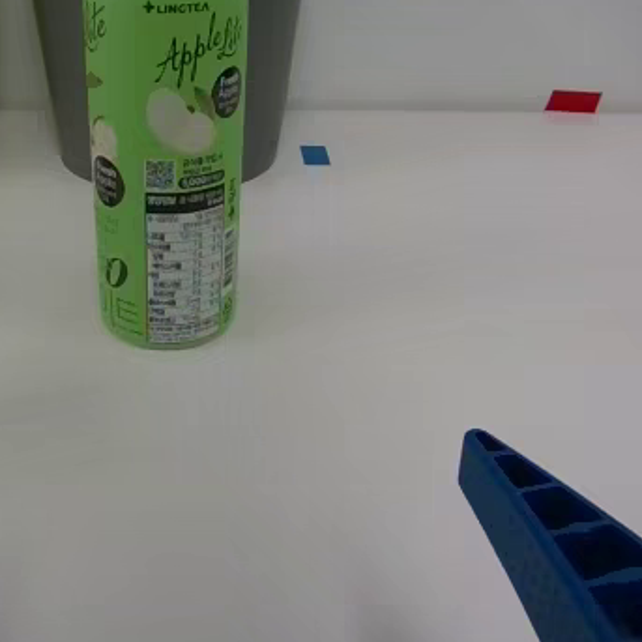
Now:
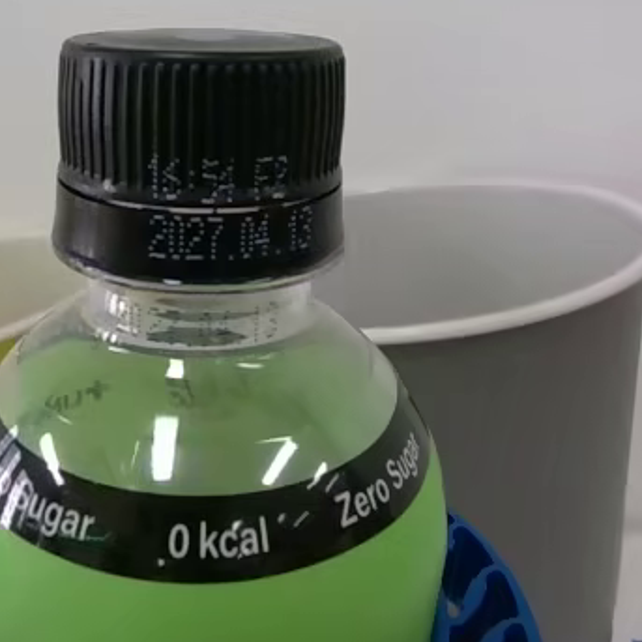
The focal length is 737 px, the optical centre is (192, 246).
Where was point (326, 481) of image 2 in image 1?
moved
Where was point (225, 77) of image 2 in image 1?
moved
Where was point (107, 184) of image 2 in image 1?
moved
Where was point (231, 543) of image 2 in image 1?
moved
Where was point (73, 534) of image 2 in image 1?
moved
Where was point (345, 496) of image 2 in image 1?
moved
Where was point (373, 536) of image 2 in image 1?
moved
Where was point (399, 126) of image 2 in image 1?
out of view
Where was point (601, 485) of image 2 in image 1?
out of view
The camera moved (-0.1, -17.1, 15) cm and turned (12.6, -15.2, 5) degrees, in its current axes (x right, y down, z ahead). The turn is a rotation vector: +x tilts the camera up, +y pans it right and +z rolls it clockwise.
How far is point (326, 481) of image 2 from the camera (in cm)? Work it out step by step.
In image 1: it moved, so can't triangulate
Depth ≈ 8.5 cm
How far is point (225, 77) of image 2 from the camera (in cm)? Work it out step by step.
In image 1: it moved, so can't triangulate
Depth ≈ 7.8 cm
